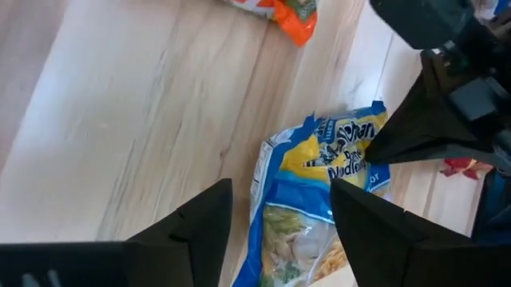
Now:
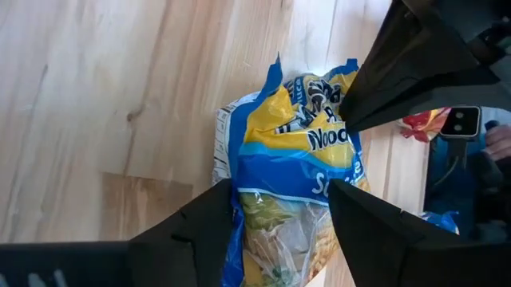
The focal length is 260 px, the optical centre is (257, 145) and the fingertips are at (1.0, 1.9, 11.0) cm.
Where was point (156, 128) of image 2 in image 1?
[236, 161]
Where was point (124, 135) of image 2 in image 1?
[217, 166]
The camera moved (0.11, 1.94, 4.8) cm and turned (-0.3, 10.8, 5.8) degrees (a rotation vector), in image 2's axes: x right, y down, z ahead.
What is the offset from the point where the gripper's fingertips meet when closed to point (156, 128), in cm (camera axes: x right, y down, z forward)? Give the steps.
Match in image 1: (236, 161)
Lens distortion: small
Without the rotation = (236, 161) rotated by (0.3, -10.8, -5.8) degrees = (187, 165)
Disparity in y = 165 − 128 = 37 px
Pixels from centre = 165 − 145 = 20 px
Depth = (focal length × move down − pixels from centre × move ahead) / disparity = (260 × 1.94 − 20 × 4.8) / 37 = (504.4 − 96) / 37 = 408.4 / 37 = 11.0 cm
Right of the camera = (x − centre x) × depth / focal length = (156 − 257) × 11.0 / 260 = -4.3 cm
Down from the camera = (y − centre y) × depth / focal length = (128 − 145) × 11.0 / 260 = -0.7 cm
Offset = (right, down, depth) − fingertips = (-4.3, -0.7, 11.0) − (1.0, 1.9, 11.0) = (-5.3, -2.6, 0.0) cm
Would closing now pinch that exact spot? no
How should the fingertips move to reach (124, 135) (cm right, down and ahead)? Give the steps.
Match in image 1: (217, 166)
Lens distortion: small
Without the rotation = (217, 166) rotated by (0.3, -10.8, -5.8) degrees = (167, 172)
Disparity in x = 167 − 124 = 43 px
Pixels from centre = 167 − 257 = -90 px
Depth = (focal length × move right − pixels from centre × move ahead) / disparity = (260 × 0.11 − (-90) × 4.8) / 43 = (28.6 − (-432)) / 43 = 460.6 / 43 = 10.7 cm
Right of the camera = (x − centre x) × depth / focal length = (124 − 257) × 10.7 / 260 = -5.5 cm
Down from the camera = (y − centre y) × depth / focal length = (135 − 145) × 10.7 / 260 = -0.4 cm
Offset = (right, down, depth) − fingertips = (-5.5, -0.4, 10.7) − (1.0, 1.9, 11.0) = (-6.5, -2.3, -0.3) cm
Would closing now pinch that exact spot? no
